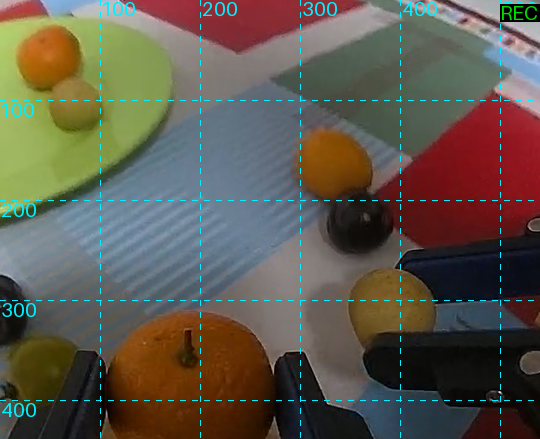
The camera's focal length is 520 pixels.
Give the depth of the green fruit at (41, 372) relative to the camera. 6 in.
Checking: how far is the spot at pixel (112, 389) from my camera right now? 4 in.
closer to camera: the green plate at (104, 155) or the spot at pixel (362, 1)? The green plate at (104, 155).
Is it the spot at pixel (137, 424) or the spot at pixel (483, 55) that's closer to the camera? The spot at pixel (137, 424).
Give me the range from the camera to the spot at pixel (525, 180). 11 in.
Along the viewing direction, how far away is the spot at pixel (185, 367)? 4 in.
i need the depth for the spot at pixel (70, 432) 3 in.
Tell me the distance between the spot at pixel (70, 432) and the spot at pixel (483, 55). 16 in.
